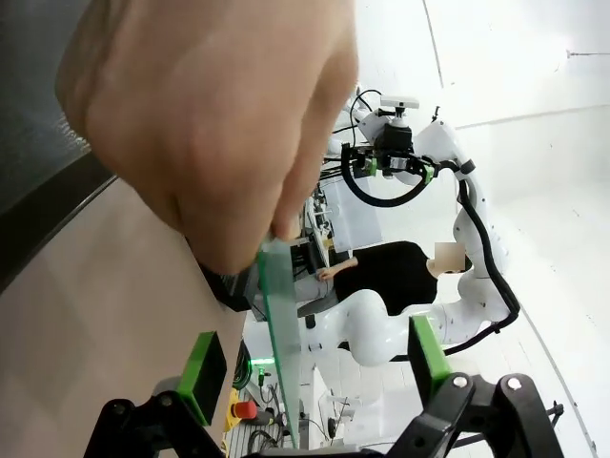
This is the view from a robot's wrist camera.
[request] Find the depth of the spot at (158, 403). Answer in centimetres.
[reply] 9.9 centimetres.
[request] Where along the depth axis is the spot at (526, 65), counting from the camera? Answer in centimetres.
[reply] 343.7 centimetres.
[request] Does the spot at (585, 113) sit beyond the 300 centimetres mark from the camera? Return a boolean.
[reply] True
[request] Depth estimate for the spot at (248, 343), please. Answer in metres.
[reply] 0.852 metres.
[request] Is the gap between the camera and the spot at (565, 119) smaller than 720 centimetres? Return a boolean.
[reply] True
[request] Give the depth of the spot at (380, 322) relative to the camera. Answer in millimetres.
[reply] 818 millimetres.
